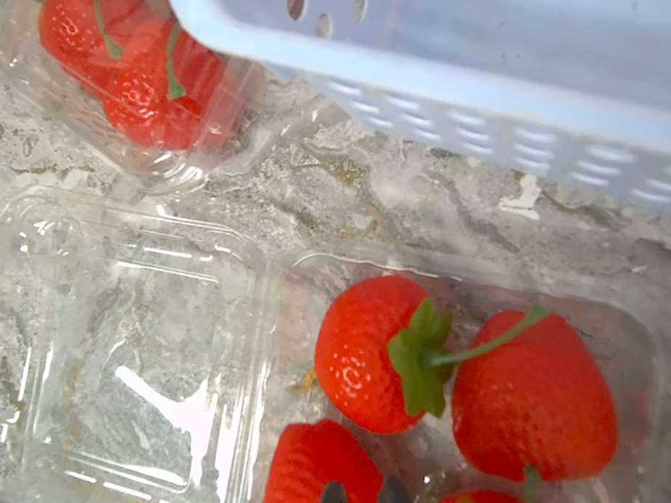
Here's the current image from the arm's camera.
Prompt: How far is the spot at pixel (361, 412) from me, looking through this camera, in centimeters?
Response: I'd estimate 13.2 cm.

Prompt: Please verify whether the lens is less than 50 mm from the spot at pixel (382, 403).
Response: no

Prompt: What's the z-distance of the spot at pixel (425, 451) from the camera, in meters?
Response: Looks like 0.156 m.

